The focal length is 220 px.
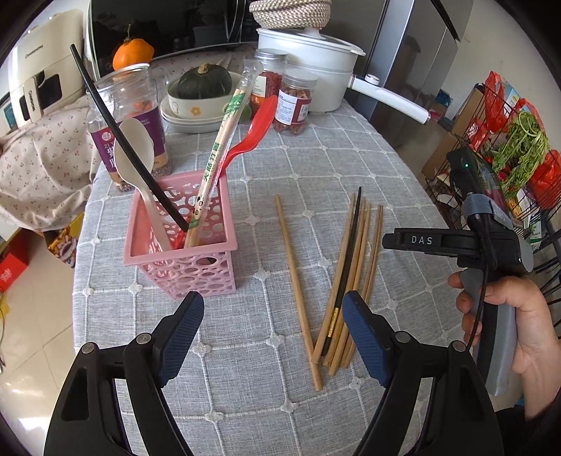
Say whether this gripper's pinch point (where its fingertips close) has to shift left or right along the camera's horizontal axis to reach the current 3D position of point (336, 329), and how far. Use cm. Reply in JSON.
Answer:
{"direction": "right", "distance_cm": 6.3}

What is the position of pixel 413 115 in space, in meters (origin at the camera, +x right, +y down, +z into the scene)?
(0.331, -0.287, 0.371)

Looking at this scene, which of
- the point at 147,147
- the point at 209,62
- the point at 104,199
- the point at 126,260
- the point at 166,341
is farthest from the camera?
the point at 209,62

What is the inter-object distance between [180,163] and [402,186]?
0.39m

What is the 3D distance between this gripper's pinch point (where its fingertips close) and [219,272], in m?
0.06

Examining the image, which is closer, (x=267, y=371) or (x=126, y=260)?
(x=126, y=260)

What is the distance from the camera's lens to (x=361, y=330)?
8.4cm

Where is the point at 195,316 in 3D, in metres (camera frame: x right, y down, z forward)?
(-0.040, 0.040, 0.098)

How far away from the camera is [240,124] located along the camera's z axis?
363 millimetres

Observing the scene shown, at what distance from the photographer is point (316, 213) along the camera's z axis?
0.28 m

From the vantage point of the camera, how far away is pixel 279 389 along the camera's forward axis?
0.17 metres

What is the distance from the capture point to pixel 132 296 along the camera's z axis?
19.2 cm

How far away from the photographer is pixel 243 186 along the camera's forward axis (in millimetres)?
289

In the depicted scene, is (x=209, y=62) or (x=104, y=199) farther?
(x=209, y=62)

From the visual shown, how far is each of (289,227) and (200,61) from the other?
547mm

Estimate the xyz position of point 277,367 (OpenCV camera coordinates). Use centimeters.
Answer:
(0.3, 12.5, 17.8)

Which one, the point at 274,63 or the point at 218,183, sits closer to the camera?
the point at 218,183

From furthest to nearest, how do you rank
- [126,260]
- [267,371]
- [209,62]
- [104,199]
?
[209,62], [104,199], [267,371], [126,260]

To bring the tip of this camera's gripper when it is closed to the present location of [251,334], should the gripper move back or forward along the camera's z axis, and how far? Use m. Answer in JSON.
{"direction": "forward", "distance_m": 0.063}

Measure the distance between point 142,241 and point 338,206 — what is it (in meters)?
0.25

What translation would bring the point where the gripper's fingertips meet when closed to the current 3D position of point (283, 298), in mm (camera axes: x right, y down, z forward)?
(10, 29, 86)

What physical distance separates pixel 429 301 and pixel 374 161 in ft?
0.89

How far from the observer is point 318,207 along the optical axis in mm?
288

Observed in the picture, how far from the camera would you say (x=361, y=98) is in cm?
51.6

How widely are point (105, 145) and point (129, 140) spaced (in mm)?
121

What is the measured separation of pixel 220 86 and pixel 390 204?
0.34 m

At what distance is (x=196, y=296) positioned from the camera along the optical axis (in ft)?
0.34
